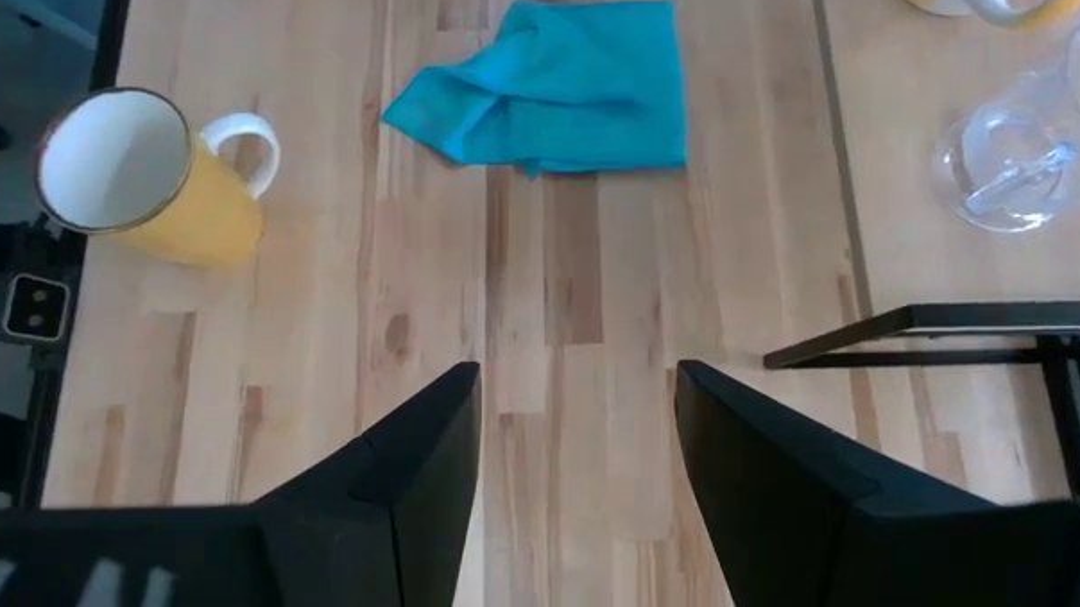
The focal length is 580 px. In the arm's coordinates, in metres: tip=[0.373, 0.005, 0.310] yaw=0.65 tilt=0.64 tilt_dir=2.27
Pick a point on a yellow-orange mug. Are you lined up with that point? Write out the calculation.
Yellow-orange mug: at (135, 183)
Spot straight below the gripper: (560, 435)
Error right in the picture ≈ -0.278 m
Error up in the picture ≈ 0.153 m
Picture right, in the arm's axes = (cos(yaw), sin(yaw)) = (cos(0.65), sin(0.65)) = (0.796, 0.605)
Picture up, in the arm's axes = (-sin(yaw), cos(yaw)) = (-0.605, 0.796)
Move = error right * picture right + error up * picture up = -0.278 * (0.796, 0.605) + 0.153 * (-0.605, 0.796) = (-0.314, -0.046) m
Goal = tip + move = (0.373, 0.005) + (-0.314, -0.046) = (0.059, -0.041) m
Distance to move = sqrt((-0.314)^2 + (-0.046)^2) = 0.317 m
Lined up (within 0.02 m)? 0.317 >= 0.02, so no
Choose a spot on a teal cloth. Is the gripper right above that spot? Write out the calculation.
Teal cloth: at (561, 102)
Spot straight below the gripper: (560, 435)
Error right in the picture ≈ 0.002 m
Error up in the picture ≈ 0.252 m
Picture right, in the arm's axes = (cos(yaw), sin(yaw)) = (cos(0.65), sin(0.65)) = (0.796, 0.605)
Picture up, in the arm's axes = (-sin(yaw), cos(yaw)) = (-0.605, 0.796)
Move = error right * picture right + error up * picture up = 0.002 * (0.796, 0.605) + 0.252 * (-0.605, 0.796) = (-0.151, 0.202) m
Goal = tip + move = (0.373, 0.005) + (-0.151, 0.202) = (0.222, 0.207) m
Distance to move = sqrt((-0.151)^2 + 0.202^2) = 0.252 m
Lined up (within 0.02 m)? 0.252 >= 0.02, so no
